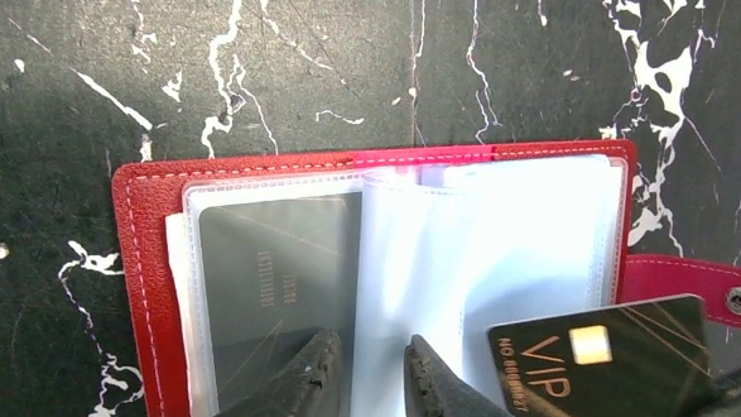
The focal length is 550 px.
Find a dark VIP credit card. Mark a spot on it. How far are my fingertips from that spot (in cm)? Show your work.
Where the fingertips would meet: pixel (368, 346), depth ≈ 14.9 cm
Dark VIP credit card: pixel (605, 370), depth ≈ 14.2 cm
Ahead = object depth - fingertip depth = 14.2 - 14.9 = -0.7 cm
Right of the fingertips ≈ 6.2 cm
Down from the fingertips ≈ 0.6 cm
Total distance = √(ahead² + right² + down²) = √((-0.7)² + 6.2² + 0.6²) = 6.3 cm
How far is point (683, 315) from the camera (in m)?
0.135
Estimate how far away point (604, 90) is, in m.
0.174
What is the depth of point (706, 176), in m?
0.206
